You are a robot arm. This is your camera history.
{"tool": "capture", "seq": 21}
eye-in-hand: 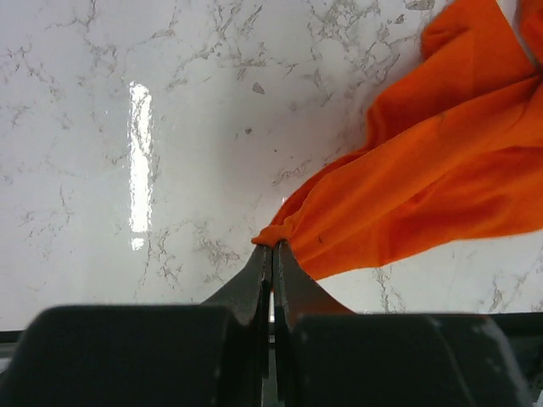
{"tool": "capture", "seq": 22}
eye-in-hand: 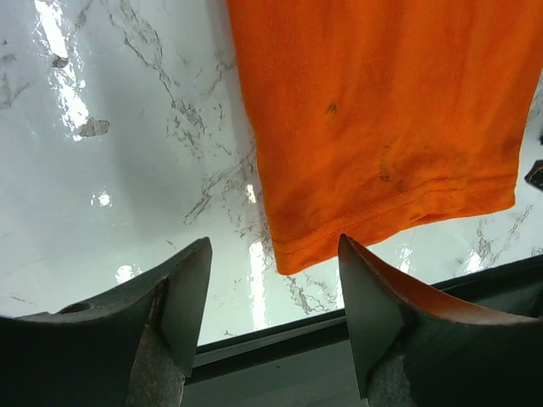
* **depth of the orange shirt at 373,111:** 15 centimetres
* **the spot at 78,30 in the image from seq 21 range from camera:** 22 centimetres
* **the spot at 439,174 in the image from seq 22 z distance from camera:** 18 centimetres
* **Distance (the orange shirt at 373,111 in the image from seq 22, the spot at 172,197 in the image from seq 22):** 10 centimetres
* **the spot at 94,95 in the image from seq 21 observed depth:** 23 centimetres
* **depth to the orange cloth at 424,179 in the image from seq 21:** 27 centimetres
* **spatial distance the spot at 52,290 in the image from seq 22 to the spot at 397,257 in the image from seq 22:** 20 centimetres
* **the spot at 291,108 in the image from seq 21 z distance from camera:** 27 centimetres
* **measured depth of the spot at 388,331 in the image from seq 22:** 8 centimetres
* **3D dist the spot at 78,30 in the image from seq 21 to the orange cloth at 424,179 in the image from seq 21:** 28 centimetres
